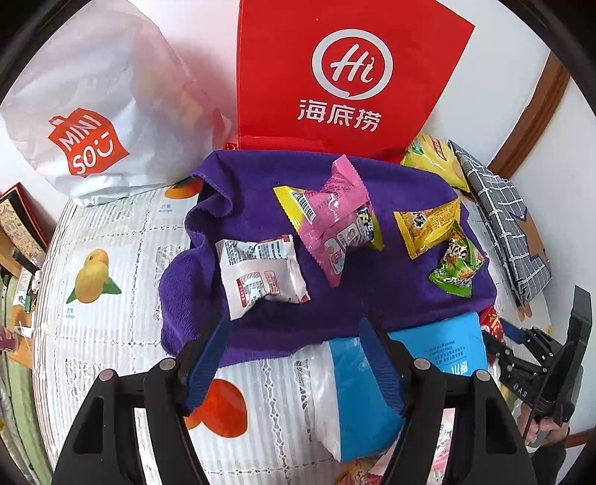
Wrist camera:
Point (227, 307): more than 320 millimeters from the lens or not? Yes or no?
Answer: No.
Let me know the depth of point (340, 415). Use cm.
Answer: 11 centimeters.
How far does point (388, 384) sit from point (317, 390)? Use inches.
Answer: 4 inches.
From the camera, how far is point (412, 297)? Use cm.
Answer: 22 centimeters.
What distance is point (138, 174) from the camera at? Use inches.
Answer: 8 inches.
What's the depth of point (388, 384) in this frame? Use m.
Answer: 0.07 meters.
